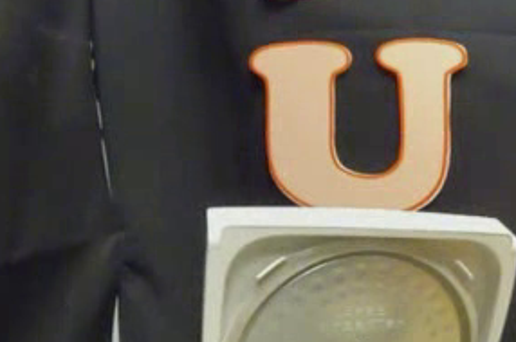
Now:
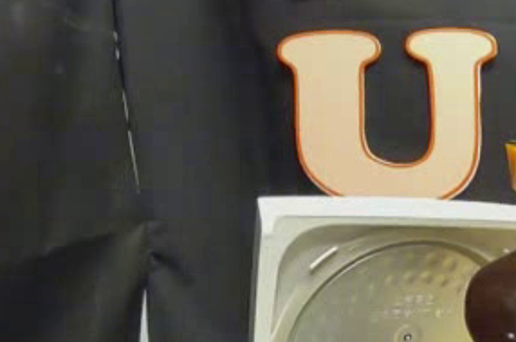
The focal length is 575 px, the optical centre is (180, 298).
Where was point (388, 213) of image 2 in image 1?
[337, 223]
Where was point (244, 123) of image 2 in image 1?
[215, 133]
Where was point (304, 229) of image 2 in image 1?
[250, 239]
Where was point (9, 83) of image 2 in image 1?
out of view
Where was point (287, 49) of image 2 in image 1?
[259, 59]
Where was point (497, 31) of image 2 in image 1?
[468, 41]
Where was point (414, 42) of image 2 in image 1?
[384, 52]
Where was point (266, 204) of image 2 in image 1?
[214, 214]
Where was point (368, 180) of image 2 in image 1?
[338, 191]
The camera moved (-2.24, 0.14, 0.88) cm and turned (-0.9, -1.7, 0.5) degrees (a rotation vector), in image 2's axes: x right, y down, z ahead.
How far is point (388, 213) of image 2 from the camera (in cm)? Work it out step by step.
Same point in image 1: (337, 223)
Lens distortion: too large to triangulate
Depth by eye ≈ 36.6 cm
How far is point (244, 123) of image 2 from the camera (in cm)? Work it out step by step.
Same point in image 1: (215, 133)
Lens distortion: too large to triangulate
Depth by eye ≈ 94.1 cm
